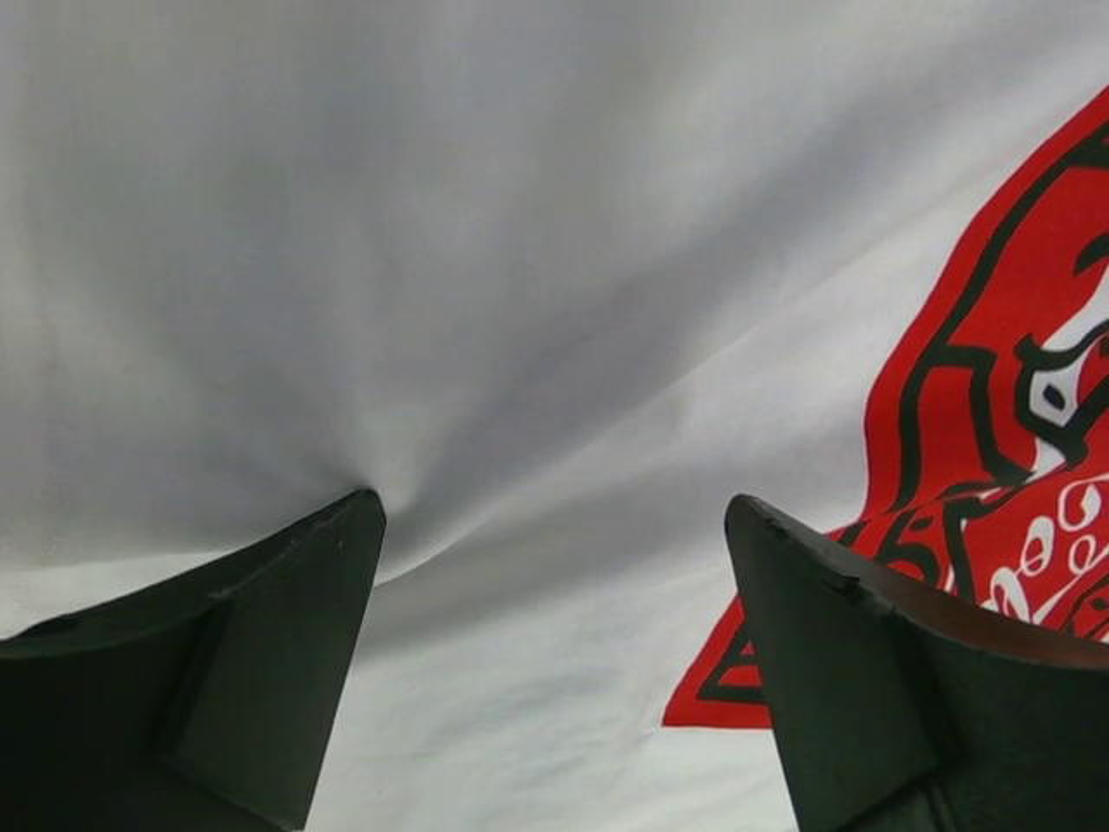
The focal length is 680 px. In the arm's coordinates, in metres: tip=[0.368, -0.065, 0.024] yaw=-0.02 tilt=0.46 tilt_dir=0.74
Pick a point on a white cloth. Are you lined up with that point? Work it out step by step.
White cloth: pixel (560, 273)
Spot straight below the gripper: (528, 474)
Error right in the image ~ 0.007 m
Error up in the image ~ 0.049 m
Image right, in the arm's axes = (cos(yaw), sin(yaw)) = (cos(-0.02), sin(-0.02)) = (1.000, -0.020)
Image up, in the arm's axes = (-sin(yaw), cos(yaw)) = (0.020, 1.000)
Move = error right * image right + error up * image up = 0.007 * (1.000, -0.020) + 0.049 * (0.020, 1.000) = (0.008, 0.049) m
Target = tip + move = (0.368, -0.065) + (0.008, 0.049) = (0.376, -0.016) m
Length of the move = sqrt(0.008**2 + 0.049**2) = 0.050 m
Lined up (within 0.02 m)? 0.050 >= 0.02, so no
